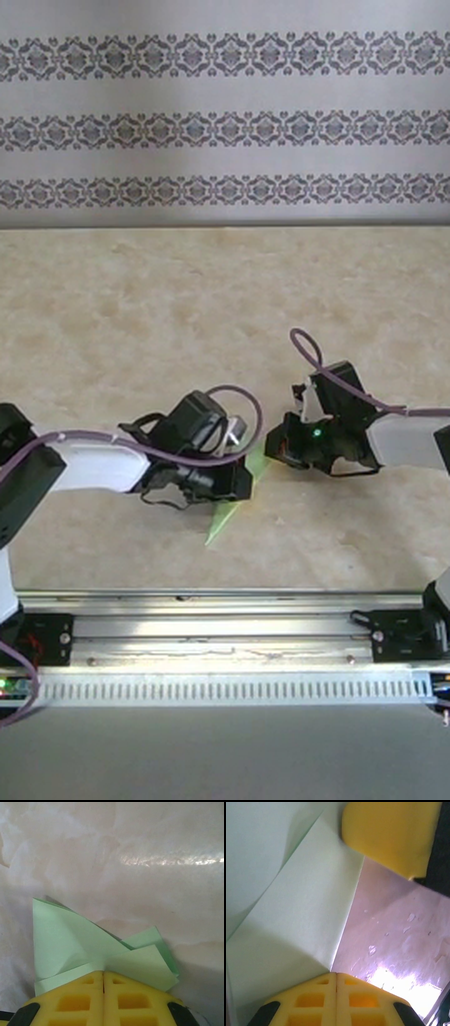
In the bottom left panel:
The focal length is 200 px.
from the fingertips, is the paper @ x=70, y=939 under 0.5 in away no
